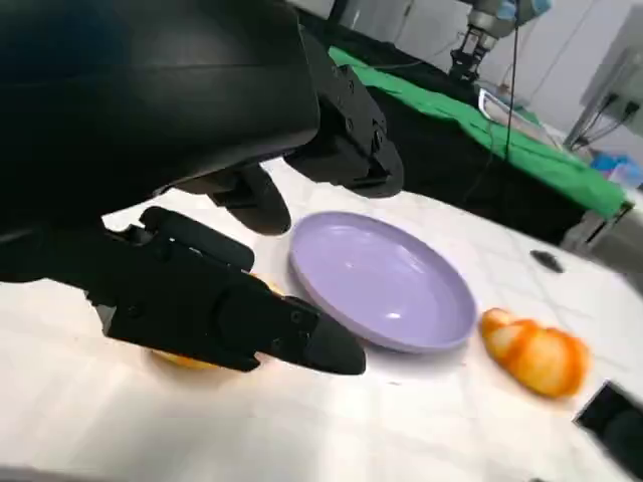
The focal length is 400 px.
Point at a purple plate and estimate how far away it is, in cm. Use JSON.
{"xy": [376, 278], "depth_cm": 41.5}
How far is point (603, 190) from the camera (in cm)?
88.7
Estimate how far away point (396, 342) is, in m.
0.300
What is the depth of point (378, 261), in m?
0.439
